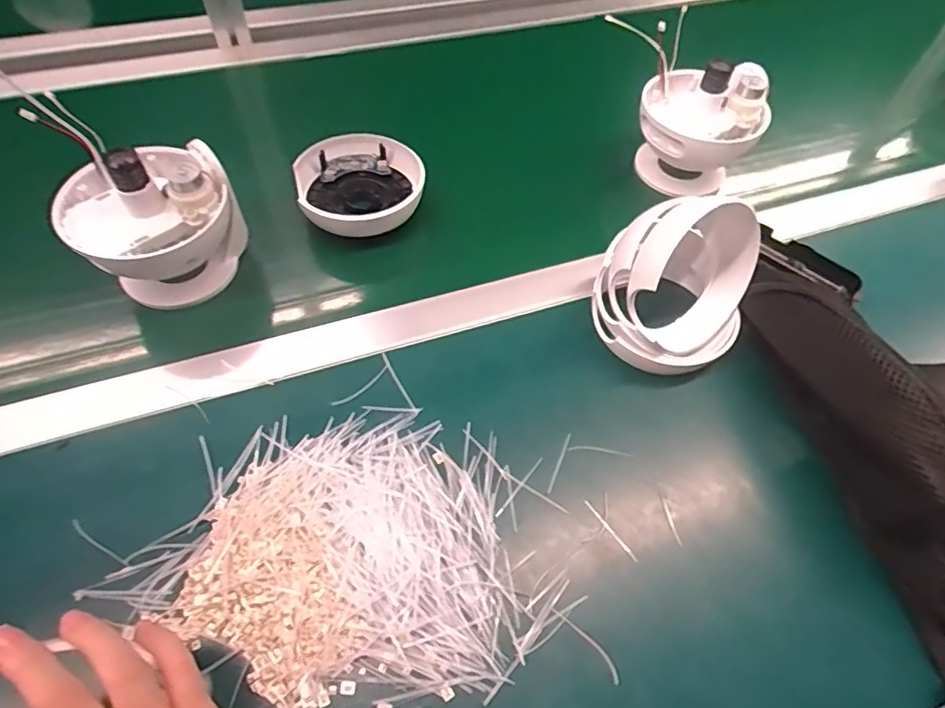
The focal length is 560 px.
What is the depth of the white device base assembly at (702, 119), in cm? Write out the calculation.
Opposite edges: (639, 118), (771, 118)
Actual size ≈ 13.1 cm
Apparent size = 771 - 639 = 132 px
Distance from the camera = focal length × actual size / apparent size = 560 × 13.1 / 132 = 55.6 cm
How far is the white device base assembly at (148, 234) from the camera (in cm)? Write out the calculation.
Opposite edges: (50, 224), (246, 224)
Actual size ≈ 15.2 cm
Apparent size = 246 - 50 = 196 px
Distance from the camera = focal length × actual size / apparent size = 560 × 15.2 / 196 = 43.4 cm
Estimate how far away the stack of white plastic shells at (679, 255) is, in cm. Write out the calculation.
Opposite edges: (675, 198), (675, 375)
Actual size ≈ 13.5 cm
Apparent size = 375 - 198 = 177 px
Distance from the camera = focal length × actual size / apparent size = 560 × 13.5 / 177 = 42.7 cm
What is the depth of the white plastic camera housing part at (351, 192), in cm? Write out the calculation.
Opposite edges: (295, 182), (425, 182)
Actual size ≈ 12.1 cm
Apparent size = 425 - 295 = 130 px
Distance from the camera = focal length × actual size / apparent size = 560 × 12.1 / 130 = 52.1 cm
